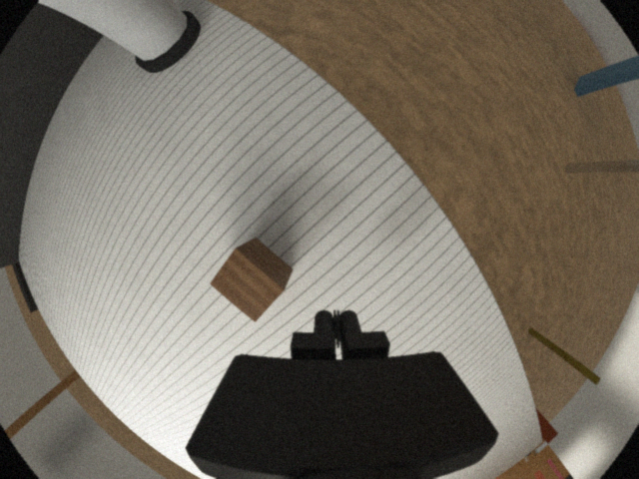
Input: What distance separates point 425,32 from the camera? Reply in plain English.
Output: Roughly 75.4 cm from the viewpoint.
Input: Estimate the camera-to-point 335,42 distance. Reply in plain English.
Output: The camera is 78.7 cm from point 335,42.
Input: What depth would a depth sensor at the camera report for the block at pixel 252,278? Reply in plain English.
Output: About 15.4 cm.
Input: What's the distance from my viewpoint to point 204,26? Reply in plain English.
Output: Maybe 16.2 cm.
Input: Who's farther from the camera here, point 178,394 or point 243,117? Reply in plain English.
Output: The farther one is point 178,394.
